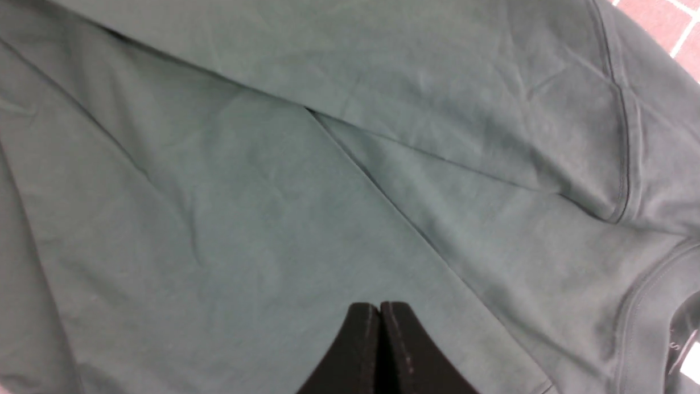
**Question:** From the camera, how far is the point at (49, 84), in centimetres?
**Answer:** 32.0 cm

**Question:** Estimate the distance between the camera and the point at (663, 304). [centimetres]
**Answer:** 30.6 cm

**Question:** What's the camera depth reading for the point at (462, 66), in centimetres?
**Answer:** 32.8 cm

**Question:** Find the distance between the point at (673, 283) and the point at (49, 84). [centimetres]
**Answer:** 39.7 cm

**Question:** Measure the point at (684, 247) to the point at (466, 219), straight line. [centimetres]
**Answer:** 13.6 cm

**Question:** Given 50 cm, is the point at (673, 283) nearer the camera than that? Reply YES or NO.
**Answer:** YES

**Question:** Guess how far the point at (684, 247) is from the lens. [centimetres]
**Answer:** 31.4 cm

